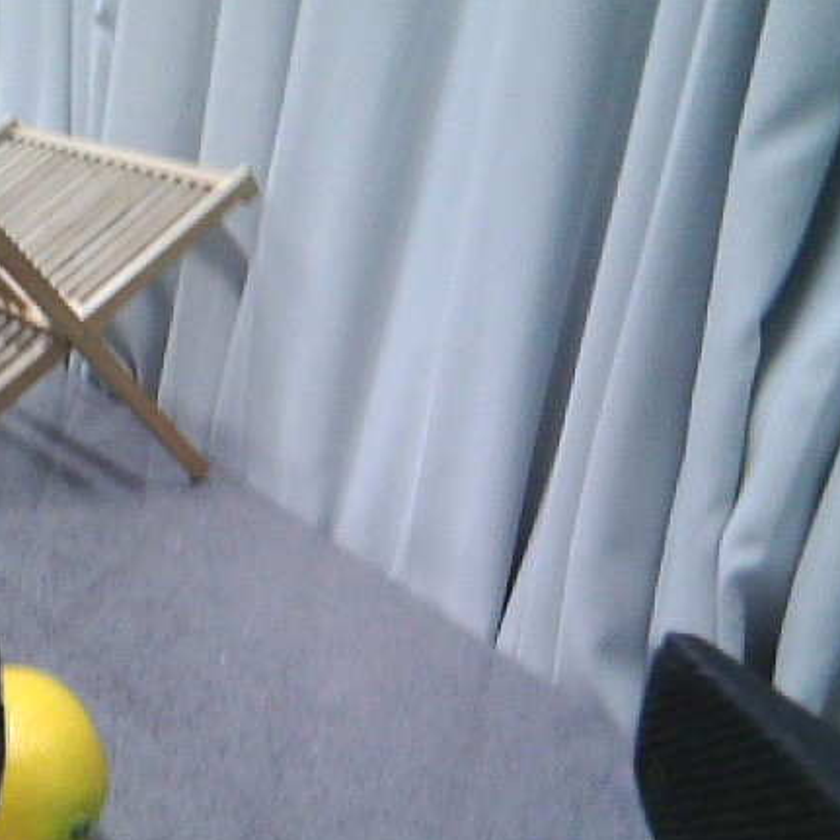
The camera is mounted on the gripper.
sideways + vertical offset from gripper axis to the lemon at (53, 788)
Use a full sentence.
The sideways and vertical offset from the gripper's axis to the lemon at (53, 788) is 0.098 m left and 0.160 m down.

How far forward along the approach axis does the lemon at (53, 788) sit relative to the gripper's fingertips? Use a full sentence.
Measured along the approach axis, the fingertips are short of the lemon at (53, 788) by 0.175 m.

